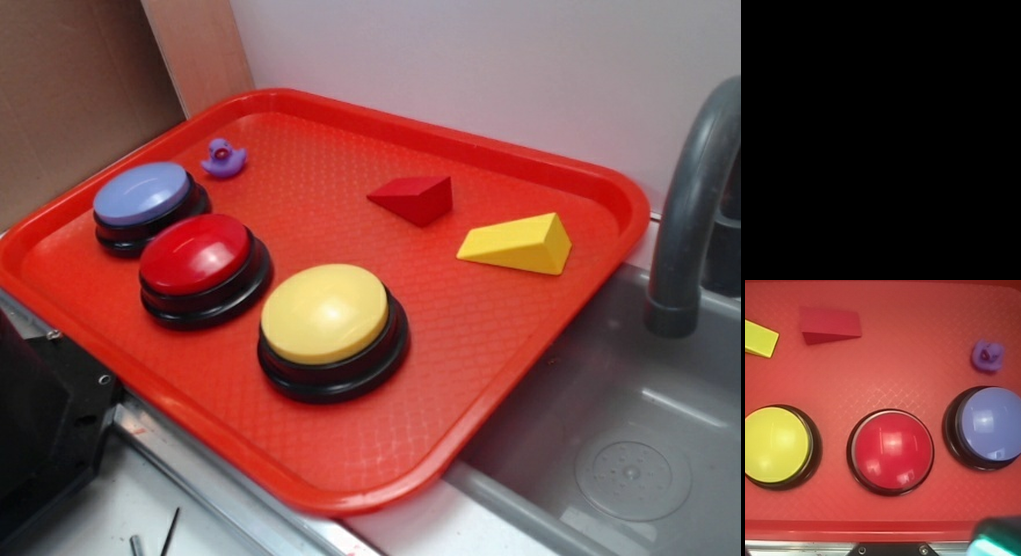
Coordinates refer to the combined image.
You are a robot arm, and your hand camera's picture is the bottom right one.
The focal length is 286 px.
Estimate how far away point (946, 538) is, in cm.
27.6
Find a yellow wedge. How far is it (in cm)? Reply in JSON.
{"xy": [745, 334], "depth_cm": 28.6}
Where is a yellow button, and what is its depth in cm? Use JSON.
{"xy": [772, 444], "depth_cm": 25.7}
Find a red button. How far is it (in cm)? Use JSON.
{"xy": [891, 451], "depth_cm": 25.9}
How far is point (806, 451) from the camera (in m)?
0.26
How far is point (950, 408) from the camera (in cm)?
28.5
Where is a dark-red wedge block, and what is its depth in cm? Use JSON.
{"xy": [829, 325], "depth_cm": 28.6}
